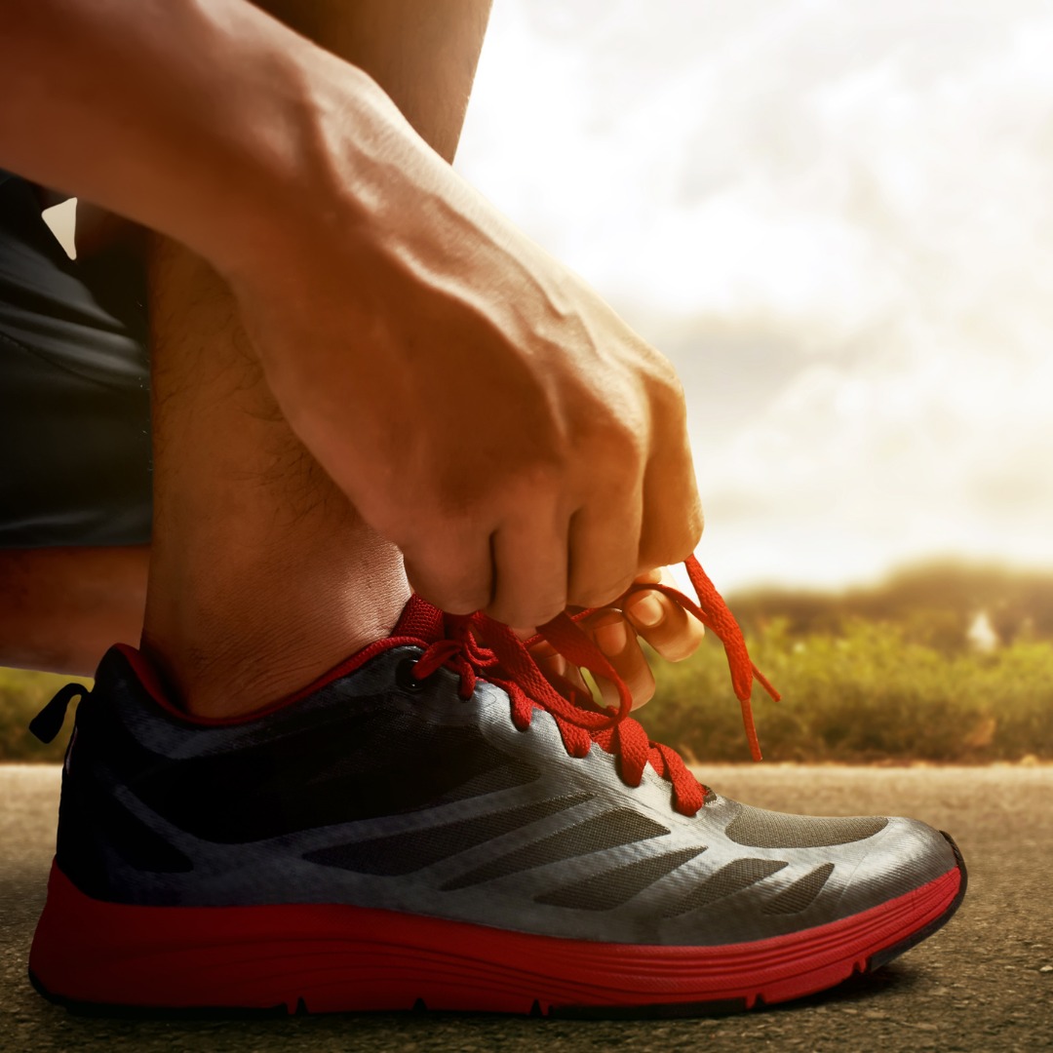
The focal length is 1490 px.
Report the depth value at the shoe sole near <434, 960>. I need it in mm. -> About 460 mm.
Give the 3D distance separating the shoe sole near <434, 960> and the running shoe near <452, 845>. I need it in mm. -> About 35 mm.
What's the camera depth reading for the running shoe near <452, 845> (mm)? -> About 472 mm.
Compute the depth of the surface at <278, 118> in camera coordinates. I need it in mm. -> About 390 mm.
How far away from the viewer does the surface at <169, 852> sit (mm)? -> About 472 mm.
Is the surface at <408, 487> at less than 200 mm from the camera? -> Nope.
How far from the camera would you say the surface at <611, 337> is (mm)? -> About 422 mm.
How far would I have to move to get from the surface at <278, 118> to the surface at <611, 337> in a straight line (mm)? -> About 109 mm.
